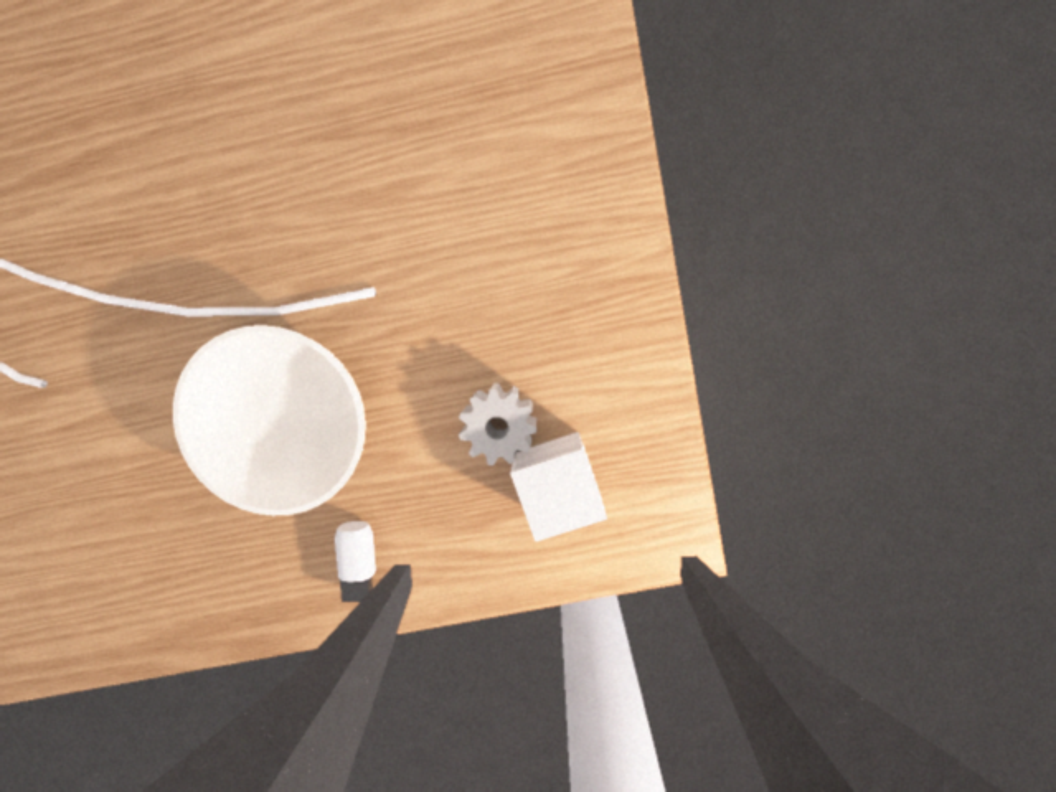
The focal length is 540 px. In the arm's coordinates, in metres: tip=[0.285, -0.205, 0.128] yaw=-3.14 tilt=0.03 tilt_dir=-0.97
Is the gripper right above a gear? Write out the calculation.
Gear: at (494, 436)
Spot straight below the gripper: (545, 467)
Offset right in the picture ≈ -0.028 m
Offset up in the picture ≈ 0.011 m
Picture right, in the arm's axes = (cos(yaw), sin(yaw)) = (cos(-3.14), sin(-3.14)) = (-1.000, -0.002)
Picture up, in the arm's axes = (-sin(yaw), cos(yaw)) = (0.002, -1.000)
Move = offset right * picture right + offset up * picture up = -0.028 * (-1.000, -0.002) + 0.011 * (0.002, -1.000) = (0.028, -0.011) m
Target = tip + move = (0.285, -0.205) + (0.028, -0.011) = (0.313, -0.216) m
Length of the move = sqrt(0.028^2 + (-0.011)^2) = 0.030 m
Lined up (within 0.02 m)? 0.030 >= 0.02, so no
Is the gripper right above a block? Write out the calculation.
Block: at (556, 487)
Spot straight below the gripper: (545, 467)
Offset right in the picture ≈ 0.006 m
Offset up in the picture ≈ -0.012 m
Picture right, in the arm's axes = (cos(yaw), sin(yaw)) = (cos(-3.14), sin(-3.14)) = (-1.000, -0.002)
Picture up, in the arm's axes = (-sin(yaw), cos(yaw)) = (0.002, -1.000)
Move = offset right * picture right + offset up * picture up = 0.006 * (-1.000, -0.002) + (-0.012) * (0.002, -1.000) = (-0.006, 0.012) m
Target = tip + move = (0.285, -0.205) + (-0.006, 0.012) = (0.279, -0.193) m
Length of the move = sqrt((-0.006)^2 + 0.012^2) = 0.013 m
Lined up (within 0.02 m)? 0.013 < 0.02, so yes
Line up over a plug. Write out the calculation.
Plug: at (355, 560)
Spot straight below the gripper: (545, 467)
Offset right in the picture ≈ -0.113 m
Offset up in the picture ≈ -0.060 m
Picture right, in the arm's axes = (cos(yaw), sin(yaw)) = (cos(-3.14), sin(-3.14)) = (-1.000, -0.002)
Picture up, in the arm's axes = (-sin(yaw), cos(yaw)) = (0.002, -1.000)
Move = offset right * picture right + offset up * picture up = -0.113 * (-1.000, -0.002) + (-0.060) * (0.002, -1.000) = (0.113, 0.060) m
Target = tip + move = (0.285, -0.205) + (0.113, 0.060) = (0.398, -0.145) m
Length of the move = sqrt(0.113^2 + 0.060^2) = 0.128 m
Lined up to begin with (within 0.02 m)? 0.128 >= 0.02, so no
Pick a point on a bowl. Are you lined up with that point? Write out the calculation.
Bowl: at (269, 419)
Spot straight below the gripper: (545, 467)
Offset right in the picture ≈ -0.162 m
Offset up in the picture ≈ 0.022 m
Picture right, in the arm's axes = (cos(yaw), sin(yaw)) = (cos(-3.14), sin(-3.14)) = (-1.000, -0.002)
Picture up, in the arm's axes = (-sin(yaw), cos(yaw)) = (0.002, -1.000)
Move = offset right * picture right + offset up * picture up = -0.162 * (-1.000, -0.002) + 0.022 * (0.002, -1.000) = (0.162, -0.022) m
Target = tip + move = (0.285, -0.205) + (0.162, -0.022) = (0.447, -0.227) m
Length of the move = sqrt(0.162^2 + (-0.022)^2) = 0.163 m
Lined up (within 0.02 m)? 0.163 >= 0.02, so no
